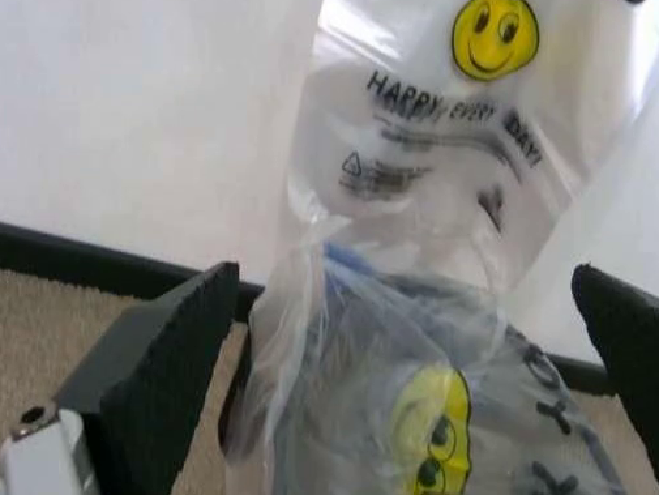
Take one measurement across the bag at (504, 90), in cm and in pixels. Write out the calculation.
True size ≈ 25.9 cm
Edge pixels: (317, 33), (624, 128)
Apparent size = √((624 − 317)² + (128 − 33)²) = 321 px
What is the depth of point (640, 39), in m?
0.327
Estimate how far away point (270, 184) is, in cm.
45.5
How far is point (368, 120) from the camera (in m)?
0.373
